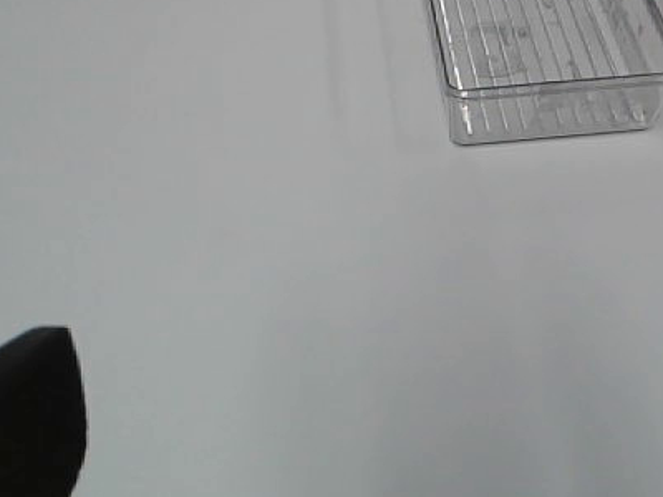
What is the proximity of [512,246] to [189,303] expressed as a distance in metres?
0.168

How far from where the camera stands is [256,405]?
0.389m

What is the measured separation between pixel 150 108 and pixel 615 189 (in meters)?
0.279

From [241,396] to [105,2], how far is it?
0.312 m

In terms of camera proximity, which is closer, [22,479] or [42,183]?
[22,479]

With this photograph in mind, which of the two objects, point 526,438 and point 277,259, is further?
point 277,259

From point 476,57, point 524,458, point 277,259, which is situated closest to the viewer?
point 524,458

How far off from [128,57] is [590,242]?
310 mm

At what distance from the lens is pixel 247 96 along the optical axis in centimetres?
50.3

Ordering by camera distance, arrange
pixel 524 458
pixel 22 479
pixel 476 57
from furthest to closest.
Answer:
pixel 476 57 > pixel 524 458 > pixel 22 479

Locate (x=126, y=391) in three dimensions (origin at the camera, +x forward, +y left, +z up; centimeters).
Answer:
(39.8, 9.3, -6.5)

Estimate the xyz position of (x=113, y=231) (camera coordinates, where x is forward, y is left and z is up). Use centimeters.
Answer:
(45.1, 11.5, 1.0)

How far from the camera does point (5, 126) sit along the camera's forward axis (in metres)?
0.500

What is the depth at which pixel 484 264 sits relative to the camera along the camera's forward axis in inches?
16.63

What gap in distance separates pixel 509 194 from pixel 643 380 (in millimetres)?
122

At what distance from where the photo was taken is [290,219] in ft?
1.468

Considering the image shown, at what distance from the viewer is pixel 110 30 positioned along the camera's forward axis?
54.5 centimetres

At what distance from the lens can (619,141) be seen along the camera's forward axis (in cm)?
46.3

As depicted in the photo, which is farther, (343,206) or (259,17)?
(259,17)

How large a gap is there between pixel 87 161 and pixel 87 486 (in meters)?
0.188

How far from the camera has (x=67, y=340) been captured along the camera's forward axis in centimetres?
12.1

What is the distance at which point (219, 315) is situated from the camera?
417 millimetres

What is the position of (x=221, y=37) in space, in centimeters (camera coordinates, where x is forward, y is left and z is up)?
(53.6, 7.3, 13.9)
